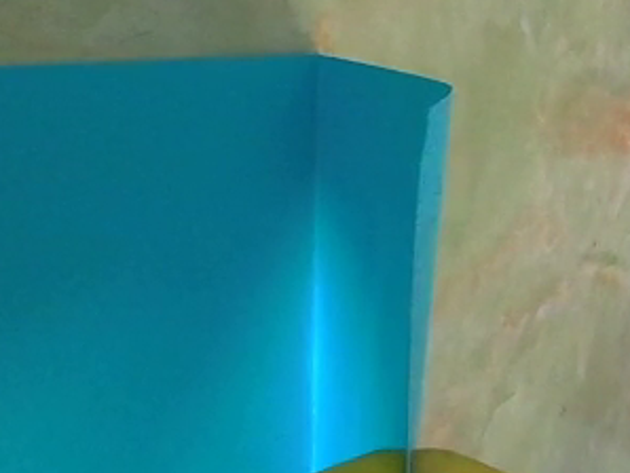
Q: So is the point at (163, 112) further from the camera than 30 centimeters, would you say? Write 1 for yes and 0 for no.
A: 0
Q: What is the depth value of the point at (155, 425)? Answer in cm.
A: 13.9 centimeters
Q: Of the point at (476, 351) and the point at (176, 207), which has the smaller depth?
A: the point at (176, 207)
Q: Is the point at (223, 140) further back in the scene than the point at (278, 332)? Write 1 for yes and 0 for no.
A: 0
